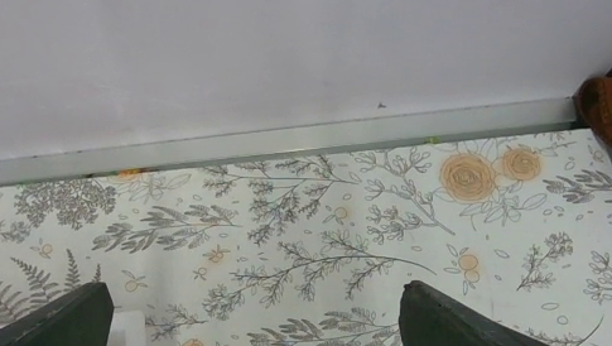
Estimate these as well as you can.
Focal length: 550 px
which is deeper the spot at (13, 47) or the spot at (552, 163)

The spot at (552, 163).

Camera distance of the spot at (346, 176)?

About 16.4 in.

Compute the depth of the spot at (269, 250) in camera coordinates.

About 15.3 in.

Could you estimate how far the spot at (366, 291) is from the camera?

About 14.8 in.

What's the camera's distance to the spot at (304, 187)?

About 16.2 in.

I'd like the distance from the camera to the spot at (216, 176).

About 16.4 in.

